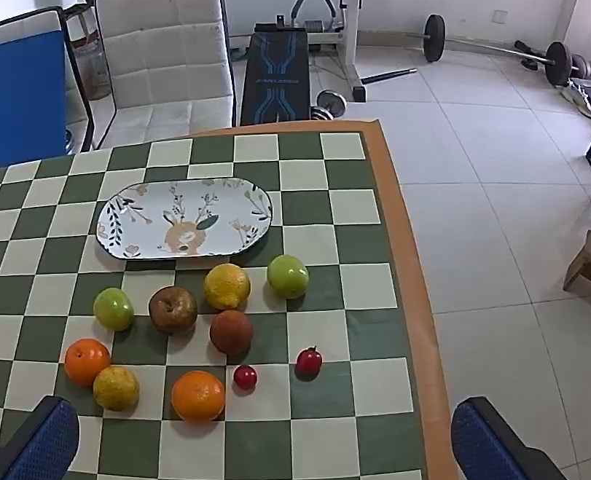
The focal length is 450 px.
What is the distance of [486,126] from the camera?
82.15 inches

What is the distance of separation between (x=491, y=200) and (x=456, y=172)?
0.197 metres

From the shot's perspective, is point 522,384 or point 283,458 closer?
point 283,458

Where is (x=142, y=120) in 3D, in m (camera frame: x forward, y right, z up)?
(1.362, -0.489, 0.394)

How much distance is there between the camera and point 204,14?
3.997 ft

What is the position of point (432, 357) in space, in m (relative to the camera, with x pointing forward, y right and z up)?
(0.567, 0.185, -0.155)

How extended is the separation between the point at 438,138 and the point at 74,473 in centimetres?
196.2

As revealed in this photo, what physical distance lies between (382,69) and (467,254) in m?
1.287

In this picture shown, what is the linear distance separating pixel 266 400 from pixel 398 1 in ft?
8.210

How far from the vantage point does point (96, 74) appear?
2.214 m

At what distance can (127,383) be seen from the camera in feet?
1.614

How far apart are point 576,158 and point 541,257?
2.667 ft

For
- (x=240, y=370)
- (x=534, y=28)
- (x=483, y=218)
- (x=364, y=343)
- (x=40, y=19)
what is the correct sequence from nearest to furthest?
(x=240, y=370), (x=364, y=343), (x=40, y=19), (x=483, y=218), (x=534, y=28)

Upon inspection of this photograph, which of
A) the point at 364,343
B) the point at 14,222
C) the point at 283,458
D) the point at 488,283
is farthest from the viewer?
the point at 488,283

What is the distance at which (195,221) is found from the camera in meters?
0.695

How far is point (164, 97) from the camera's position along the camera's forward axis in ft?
4.575

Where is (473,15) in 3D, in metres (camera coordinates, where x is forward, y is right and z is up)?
(2.404, 1.124, 1.410)

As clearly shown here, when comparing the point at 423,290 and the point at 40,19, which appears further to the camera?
the point at 40,19

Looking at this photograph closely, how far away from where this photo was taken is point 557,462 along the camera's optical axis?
1095 millimetres

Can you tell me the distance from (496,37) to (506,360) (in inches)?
86.32

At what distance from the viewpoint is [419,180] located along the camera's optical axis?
181.3 cm

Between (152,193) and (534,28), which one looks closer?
(152,193)

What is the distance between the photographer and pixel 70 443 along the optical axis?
101 millimetres
